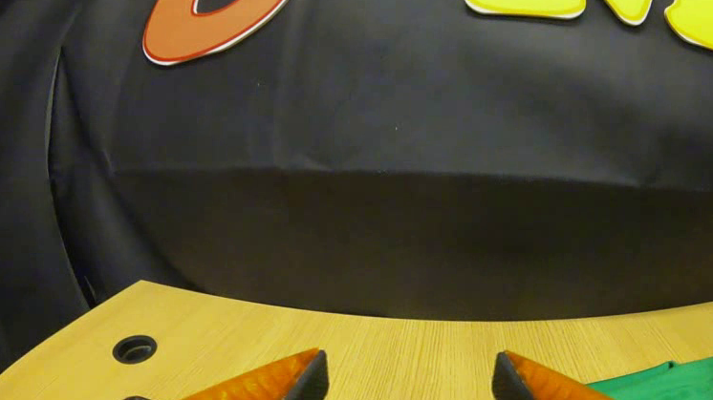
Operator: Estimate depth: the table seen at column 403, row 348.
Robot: About 0.262 metres.
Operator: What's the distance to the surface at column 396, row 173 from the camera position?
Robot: About 0.249 metres.
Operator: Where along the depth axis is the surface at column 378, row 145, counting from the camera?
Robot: About 0.248 metres.
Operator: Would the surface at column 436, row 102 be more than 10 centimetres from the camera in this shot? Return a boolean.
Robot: True
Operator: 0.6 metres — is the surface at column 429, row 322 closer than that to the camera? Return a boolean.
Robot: True
